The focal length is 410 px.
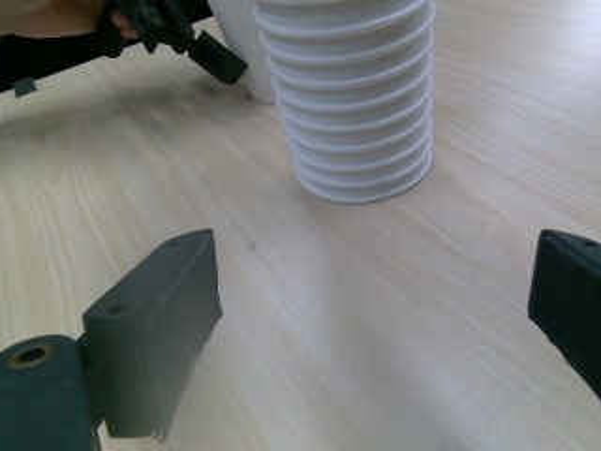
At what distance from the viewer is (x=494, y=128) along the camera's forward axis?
0.841 feet

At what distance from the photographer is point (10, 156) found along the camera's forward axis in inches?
14.29

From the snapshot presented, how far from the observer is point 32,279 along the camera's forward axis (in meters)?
0.243

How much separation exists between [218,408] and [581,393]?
0.135 meters

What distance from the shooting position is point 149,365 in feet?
0.226

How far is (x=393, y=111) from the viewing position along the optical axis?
0.196 metres

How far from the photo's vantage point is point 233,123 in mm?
328

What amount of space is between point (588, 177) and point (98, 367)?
242 millimetres

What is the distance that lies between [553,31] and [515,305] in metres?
0.299

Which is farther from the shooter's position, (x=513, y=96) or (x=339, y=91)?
(x=513, y=96)

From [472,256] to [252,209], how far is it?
4.99 inches

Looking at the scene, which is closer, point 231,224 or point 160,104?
point 231,224

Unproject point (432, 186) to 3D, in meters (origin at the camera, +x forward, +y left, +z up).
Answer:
(0.229, -0.076, 0.022)

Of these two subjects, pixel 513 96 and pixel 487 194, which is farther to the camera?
pixel 513 96

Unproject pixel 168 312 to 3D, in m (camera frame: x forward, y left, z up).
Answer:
(0.075, 0.023, -0.016)

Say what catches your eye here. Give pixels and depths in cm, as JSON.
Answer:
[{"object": "cup", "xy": [243, 47], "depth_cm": 30.6}]

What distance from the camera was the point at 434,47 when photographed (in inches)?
14.06

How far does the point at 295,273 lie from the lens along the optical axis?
0.205 meters
